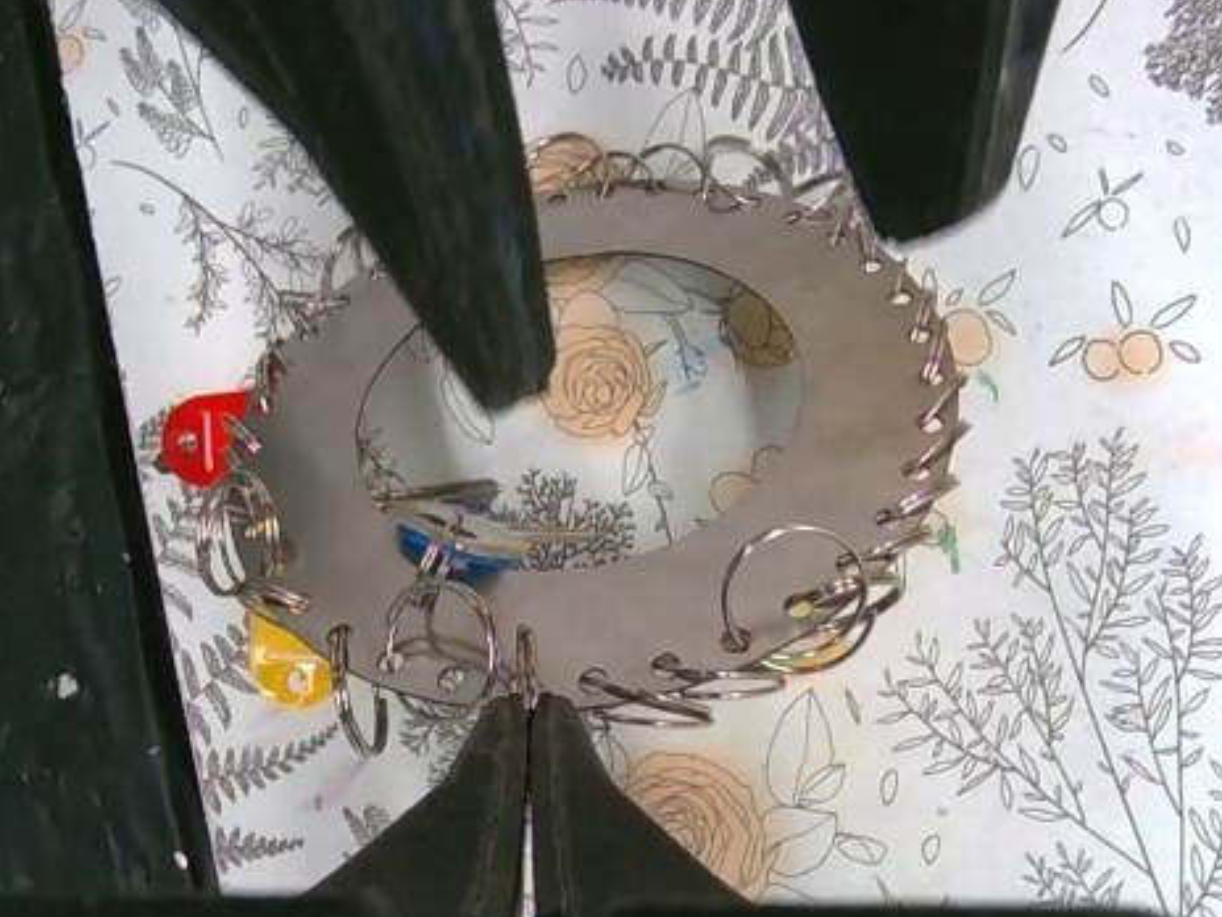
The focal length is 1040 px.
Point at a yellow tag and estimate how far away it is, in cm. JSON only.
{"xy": [291, 673], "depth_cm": 24.3}
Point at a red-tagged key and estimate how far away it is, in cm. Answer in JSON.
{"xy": [198, 422], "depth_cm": 24.9}
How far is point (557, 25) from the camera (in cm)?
24.8
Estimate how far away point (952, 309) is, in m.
0.229
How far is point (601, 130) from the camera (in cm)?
24.4
